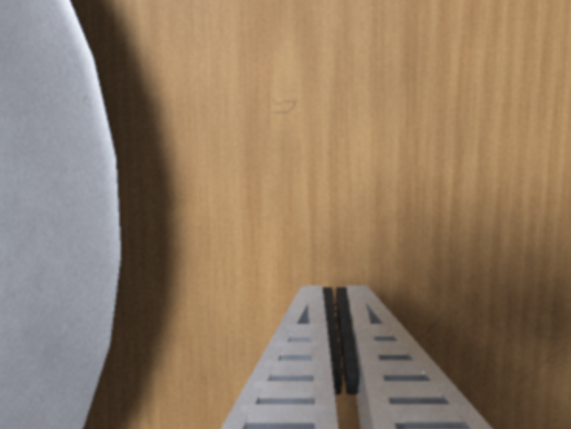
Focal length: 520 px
Point [473, 53] has a depth from the camera of 0.123 m.
Point [411, 266] has a depth from the camera of 0.135 m.
Point [88, 40] has a depth from the camera of 0.128 m.
Point [192, 178] has a depth from the camera of 0.134 m.
